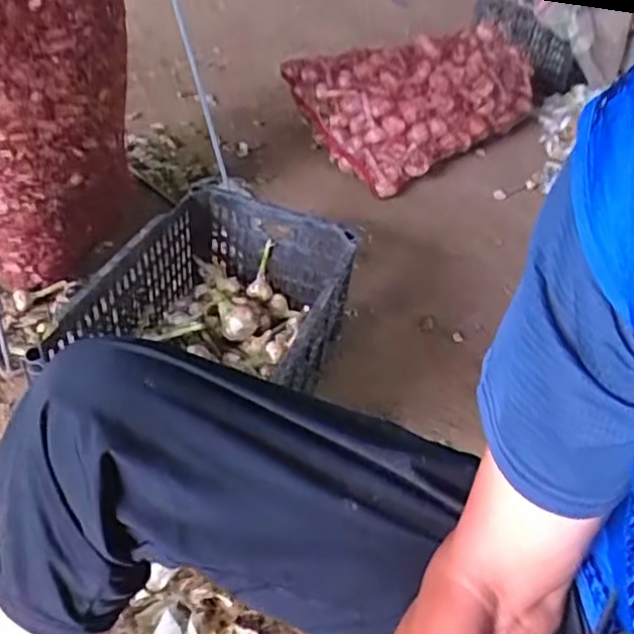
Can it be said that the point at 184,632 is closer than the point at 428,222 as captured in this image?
Yes

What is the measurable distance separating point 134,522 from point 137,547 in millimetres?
29

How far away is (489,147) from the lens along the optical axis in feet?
5.312

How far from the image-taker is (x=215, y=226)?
1.072 metres

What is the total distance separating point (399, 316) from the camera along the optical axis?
3.868ft

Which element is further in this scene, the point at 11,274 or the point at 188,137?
the point at 188,137

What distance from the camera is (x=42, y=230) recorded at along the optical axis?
3.353 ft

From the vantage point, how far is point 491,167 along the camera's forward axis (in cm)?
157.8

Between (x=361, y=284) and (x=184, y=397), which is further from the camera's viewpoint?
(x=361, y=284)

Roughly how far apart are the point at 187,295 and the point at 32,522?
2.103 feet

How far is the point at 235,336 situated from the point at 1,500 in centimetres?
53.5

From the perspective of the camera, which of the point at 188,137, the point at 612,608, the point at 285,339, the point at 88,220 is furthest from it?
the point at 188,137

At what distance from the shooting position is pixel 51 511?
1.427ft

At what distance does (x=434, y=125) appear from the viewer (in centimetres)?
149.1

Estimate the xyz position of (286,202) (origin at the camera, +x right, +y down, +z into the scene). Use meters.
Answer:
(-0.069, -0.256, 1.416)

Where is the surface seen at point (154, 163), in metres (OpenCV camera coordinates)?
(-0.372, -0.354, 1.455)

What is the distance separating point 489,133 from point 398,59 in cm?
30.4

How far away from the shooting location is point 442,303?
122.7 centimetres

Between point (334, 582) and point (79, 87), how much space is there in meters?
0.830

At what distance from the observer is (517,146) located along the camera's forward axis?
5.385 ft

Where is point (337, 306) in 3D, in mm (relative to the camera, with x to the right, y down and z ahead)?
(33, -17, 1006)

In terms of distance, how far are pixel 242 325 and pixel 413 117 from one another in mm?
755

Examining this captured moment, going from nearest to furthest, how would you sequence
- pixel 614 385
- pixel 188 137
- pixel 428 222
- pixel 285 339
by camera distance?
pixel 614 385 < pixel 285 339 < pixel 428 222 < pixel 188 137
